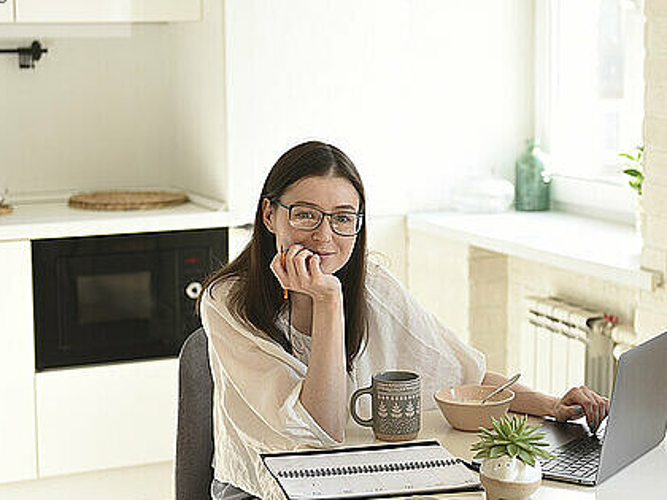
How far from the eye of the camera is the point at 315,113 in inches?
166

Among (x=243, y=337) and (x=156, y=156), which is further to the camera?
(x=156, y=156)

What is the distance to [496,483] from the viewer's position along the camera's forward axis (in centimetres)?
188

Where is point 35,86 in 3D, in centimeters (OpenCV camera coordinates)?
(-104, -57, 448)

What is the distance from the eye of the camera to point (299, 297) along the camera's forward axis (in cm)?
241

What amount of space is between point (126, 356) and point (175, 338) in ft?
0.55

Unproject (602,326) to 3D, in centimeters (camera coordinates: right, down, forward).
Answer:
(79, 22, 372)

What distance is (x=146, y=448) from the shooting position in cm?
410

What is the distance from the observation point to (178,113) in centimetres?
459

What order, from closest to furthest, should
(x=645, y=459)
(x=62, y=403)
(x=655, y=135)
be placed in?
(x=645, y=459), (x=655, y=135), (x=62, y=403)

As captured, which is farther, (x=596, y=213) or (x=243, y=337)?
(x=596, y=213)

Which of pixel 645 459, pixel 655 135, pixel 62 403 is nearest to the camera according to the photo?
pixel 645 459

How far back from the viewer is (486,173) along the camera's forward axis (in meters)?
4.47

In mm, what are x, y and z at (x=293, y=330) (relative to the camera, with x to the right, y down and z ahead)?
(-76, 152, 2397)

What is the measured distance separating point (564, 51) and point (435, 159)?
1.90 ft

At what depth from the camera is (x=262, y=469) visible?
211 centimetres

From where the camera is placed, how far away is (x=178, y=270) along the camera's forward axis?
13.5ft

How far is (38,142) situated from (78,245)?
2.33 feet

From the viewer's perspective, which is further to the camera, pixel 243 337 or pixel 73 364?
pixel 73 364

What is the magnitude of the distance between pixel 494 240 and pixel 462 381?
140 centimetres

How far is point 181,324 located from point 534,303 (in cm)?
113

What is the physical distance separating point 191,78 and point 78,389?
3.78 ft

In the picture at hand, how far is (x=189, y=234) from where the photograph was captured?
4088 millimetres
